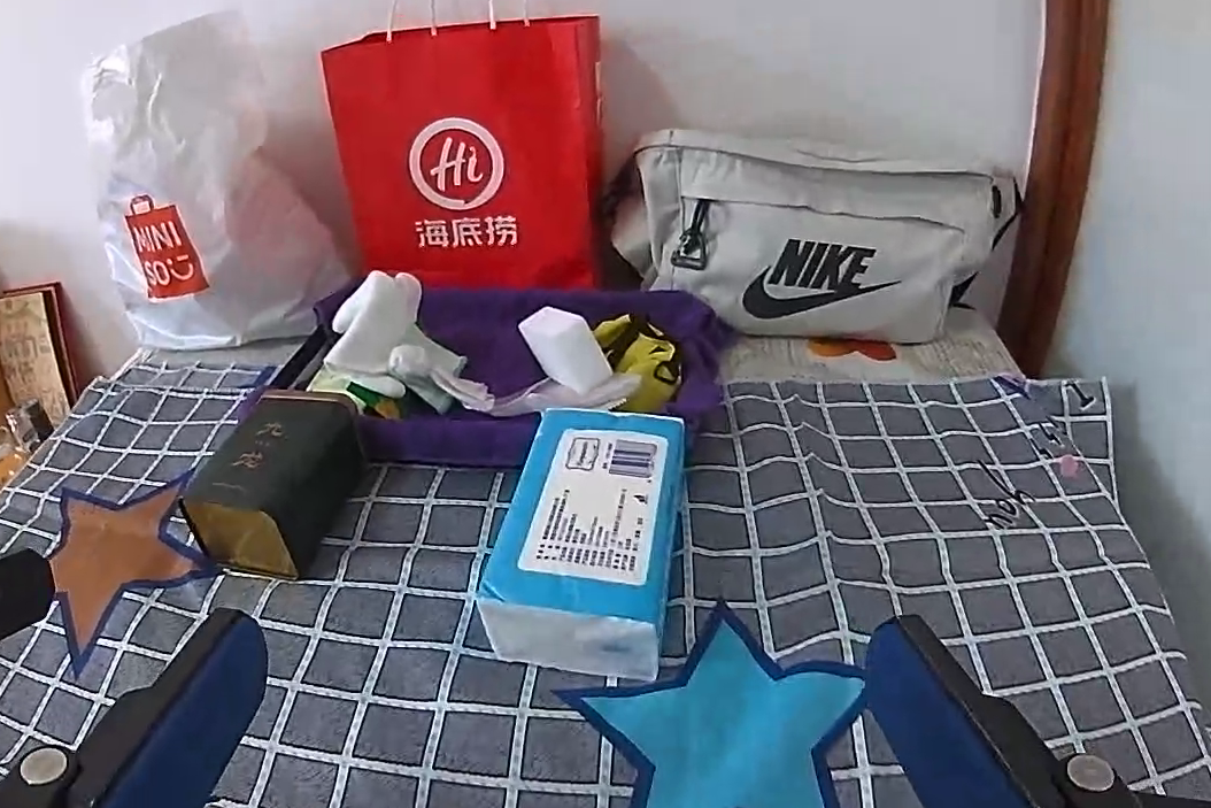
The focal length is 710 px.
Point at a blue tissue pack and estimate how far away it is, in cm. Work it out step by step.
Position in the image: (575, 577)
Edges: (502, 527), (672, 551)
Apparent size = sqrt((672 - 502)**2 + (551 - 527)**2) = 172 px
Actual size ~ 9.0 cm
Depth = focal length * actual size / apparent size = 710 * 9.0 / 172 = 37.2 cm
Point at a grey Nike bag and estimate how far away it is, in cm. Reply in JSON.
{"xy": [792, 235], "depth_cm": 57.2}
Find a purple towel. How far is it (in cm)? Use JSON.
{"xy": [479, 323], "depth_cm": 64.9}
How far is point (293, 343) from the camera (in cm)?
65.8
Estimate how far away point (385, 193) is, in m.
0.614
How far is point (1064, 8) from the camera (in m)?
0.498
